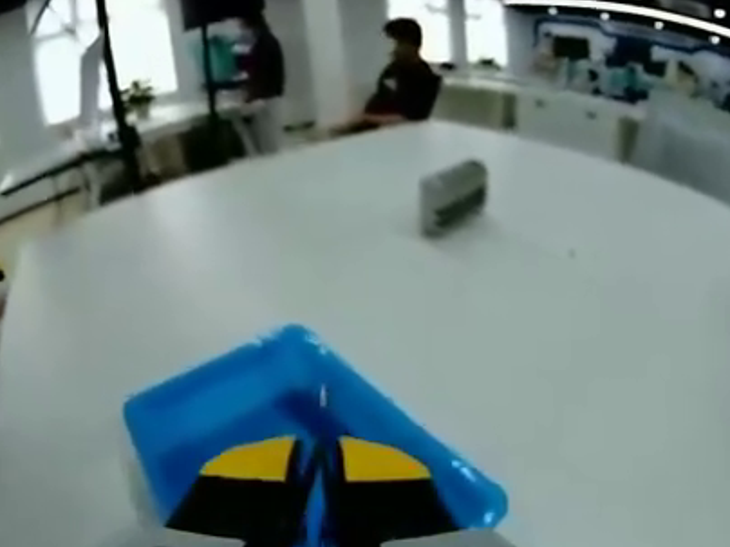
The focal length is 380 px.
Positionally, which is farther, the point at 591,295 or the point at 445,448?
the point at 591,295

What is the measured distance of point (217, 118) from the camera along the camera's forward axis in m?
1.67

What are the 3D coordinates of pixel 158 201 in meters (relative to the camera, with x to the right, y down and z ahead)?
(-0.376, -0.130, 0.617)

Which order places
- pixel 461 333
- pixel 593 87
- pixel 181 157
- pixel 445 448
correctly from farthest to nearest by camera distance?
pixel 593 87, pixel 181 157, pixel 461 333, pixel 445 448

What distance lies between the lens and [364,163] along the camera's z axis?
28.78 inches

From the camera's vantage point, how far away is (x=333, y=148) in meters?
0.86

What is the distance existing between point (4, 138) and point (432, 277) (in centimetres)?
445.9

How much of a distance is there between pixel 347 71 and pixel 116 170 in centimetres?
251.6

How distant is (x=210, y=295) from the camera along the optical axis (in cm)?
36.1

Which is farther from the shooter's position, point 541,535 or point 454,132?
point 454,132

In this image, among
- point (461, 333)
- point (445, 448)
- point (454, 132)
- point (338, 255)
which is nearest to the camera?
point (445, 448)

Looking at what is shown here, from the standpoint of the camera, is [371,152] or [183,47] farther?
[183,47]

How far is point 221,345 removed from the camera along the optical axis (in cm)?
29.8

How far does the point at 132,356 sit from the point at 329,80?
3941 mm

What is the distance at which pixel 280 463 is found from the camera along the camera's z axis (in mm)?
85

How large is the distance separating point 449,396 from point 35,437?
313mm

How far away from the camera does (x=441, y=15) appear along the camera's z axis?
15.885 ft

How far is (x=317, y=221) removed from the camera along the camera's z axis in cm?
50.7

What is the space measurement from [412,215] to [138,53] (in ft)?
13.71

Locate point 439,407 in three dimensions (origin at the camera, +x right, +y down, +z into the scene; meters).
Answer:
(0.053, 0.091, 0.247)

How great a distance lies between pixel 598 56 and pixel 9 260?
6.88 metres

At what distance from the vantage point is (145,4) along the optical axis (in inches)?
111.33

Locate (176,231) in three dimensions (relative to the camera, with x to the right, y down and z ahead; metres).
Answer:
(-0.266, -0.057, 0.493)
